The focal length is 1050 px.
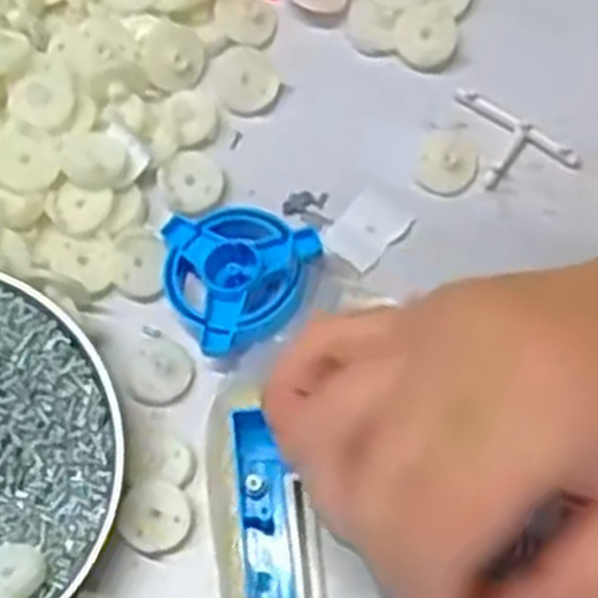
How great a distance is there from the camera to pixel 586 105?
15.99 inches

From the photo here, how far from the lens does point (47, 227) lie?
1.237 ft

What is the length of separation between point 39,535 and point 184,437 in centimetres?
5.8

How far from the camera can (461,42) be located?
16.34 inches

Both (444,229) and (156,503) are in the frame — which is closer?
(156,503)

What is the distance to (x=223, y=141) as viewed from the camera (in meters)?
0.402

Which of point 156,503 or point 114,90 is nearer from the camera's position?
point 156,503

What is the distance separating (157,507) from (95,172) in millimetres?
119

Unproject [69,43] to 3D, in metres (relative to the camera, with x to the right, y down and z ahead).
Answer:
(-0.084, -0.092, 0.402)

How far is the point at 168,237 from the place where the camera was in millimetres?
379

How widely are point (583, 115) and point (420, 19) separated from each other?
0.236 ft

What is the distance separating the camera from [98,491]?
0.336m

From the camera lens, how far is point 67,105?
385 mm

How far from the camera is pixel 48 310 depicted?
0.350m

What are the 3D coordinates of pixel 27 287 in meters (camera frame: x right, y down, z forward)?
(-0.091, -0.003, 0.353)

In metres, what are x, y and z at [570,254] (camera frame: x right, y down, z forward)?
(0.098, -0.015, 0.388)

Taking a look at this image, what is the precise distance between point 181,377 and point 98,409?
35 mm

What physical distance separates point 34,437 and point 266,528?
0.089 metres

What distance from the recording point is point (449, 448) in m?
0.230

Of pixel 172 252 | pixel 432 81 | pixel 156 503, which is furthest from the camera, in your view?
pixel 432 81

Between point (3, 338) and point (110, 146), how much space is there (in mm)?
82

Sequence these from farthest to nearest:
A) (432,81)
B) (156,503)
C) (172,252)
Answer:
(432,81) > (172,252) > (156,503)

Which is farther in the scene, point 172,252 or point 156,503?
point 172,252
